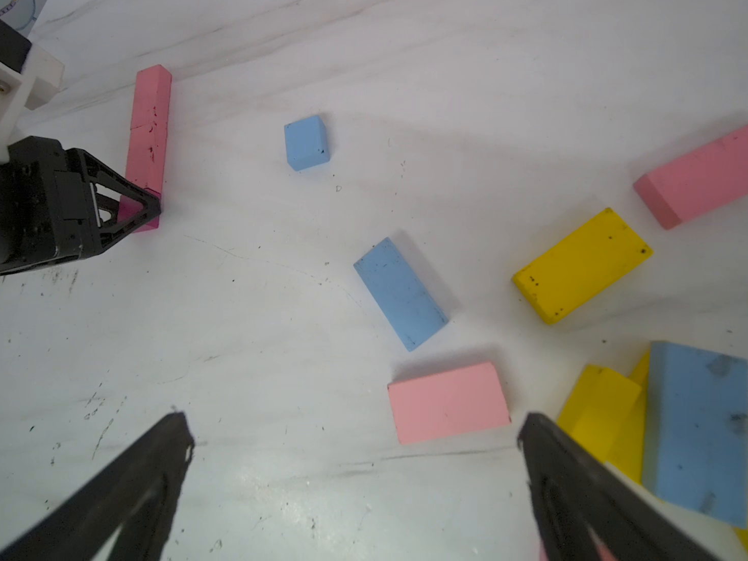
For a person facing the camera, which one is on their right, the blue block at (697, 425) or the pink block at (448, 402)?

the pink block

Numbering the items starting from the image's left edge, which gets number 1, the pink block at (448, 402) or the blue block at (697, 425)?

the pink block

